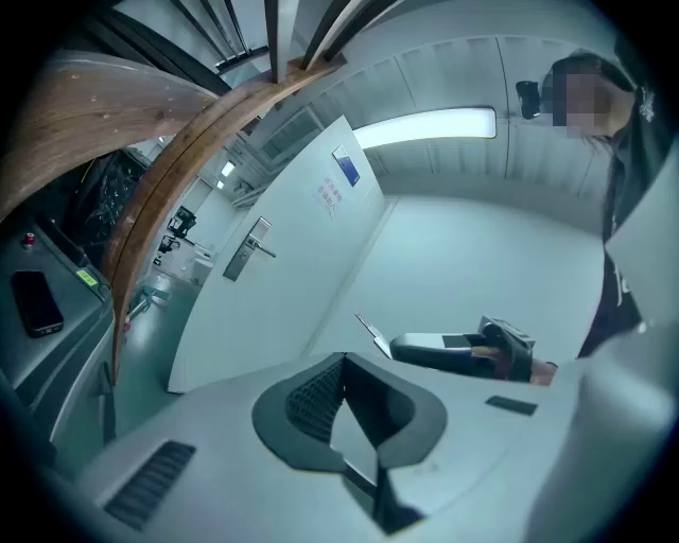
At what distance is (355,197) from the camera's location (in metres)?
1.136

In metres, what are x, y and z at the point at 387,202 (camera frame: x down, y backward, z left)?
(-0.690, -1.463, -0.456)

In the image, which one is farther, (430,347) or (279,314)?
(279,314)

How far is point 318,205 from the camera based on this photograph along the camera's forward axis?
36.86 inches

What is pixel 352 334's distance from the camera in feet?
3.666

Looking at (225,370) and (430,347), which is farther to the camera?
(225,370)

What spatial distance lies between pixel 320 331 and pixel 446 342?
4.001 feet

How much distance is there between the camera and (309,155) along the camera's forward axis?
775 millimetres

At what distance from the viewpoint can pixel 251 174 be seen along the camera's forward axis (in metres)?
3.274

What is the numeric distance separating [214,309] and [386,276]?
1.105 m

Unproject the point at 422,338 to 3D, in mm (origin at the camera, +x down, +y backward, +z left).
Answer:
(68, -146, -83)

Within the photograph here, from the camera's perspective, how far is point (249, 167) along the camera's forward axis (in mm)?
3006

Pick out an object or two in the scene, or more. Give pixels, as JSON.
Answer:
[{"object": "key", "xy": [368, 330]}]

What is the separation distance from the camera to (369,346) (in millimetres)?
1024

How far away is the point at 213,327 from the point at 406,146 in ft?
6.876

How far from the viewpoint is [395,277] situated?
3.727 feet

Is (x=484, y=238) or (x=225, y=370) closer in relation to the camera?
(x=225, y=370)

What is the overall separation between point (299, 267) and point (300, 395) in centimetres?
94.8
